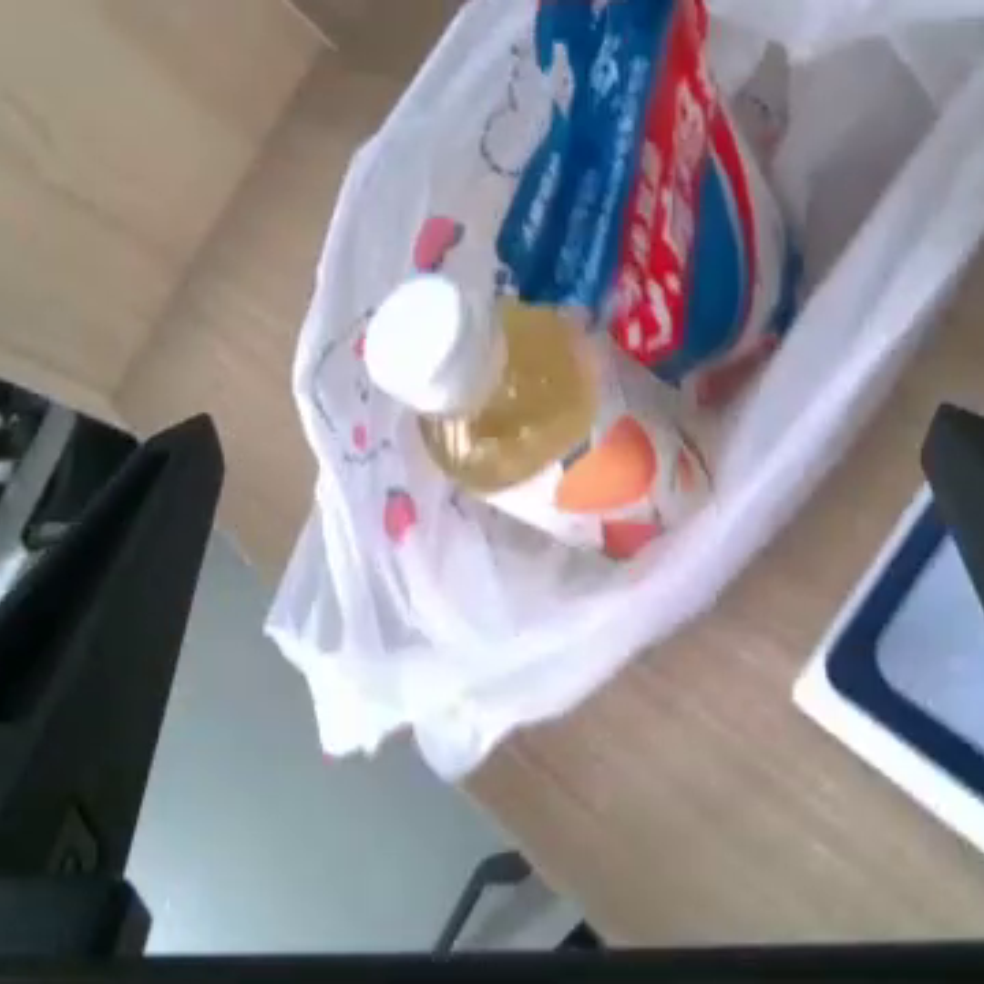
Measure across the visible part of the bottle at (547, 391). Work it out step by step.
Actual span ~ 6.7 cm
Edge pixels: (486, 498), (582, 332)
Span in pixels = sqrt((582 - 486)**2 + (498 - 332)**2) = 192 px
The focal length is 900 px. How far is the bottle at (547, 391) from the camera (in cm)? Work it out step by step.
Distance = focal length * actual span / span in pixels = 900 * 6.7 / 192 = 31.4 cm
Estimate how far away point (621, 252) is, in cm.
33.0
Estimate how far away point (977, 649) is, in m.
0.281
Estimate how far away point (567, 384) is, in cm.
30.3
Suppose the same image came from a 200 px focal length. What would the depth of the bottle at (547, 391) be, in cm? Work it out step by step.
Distance = focal length * actual span / span in pixels = 200 * 6.7 / 192 = 7.0 cm
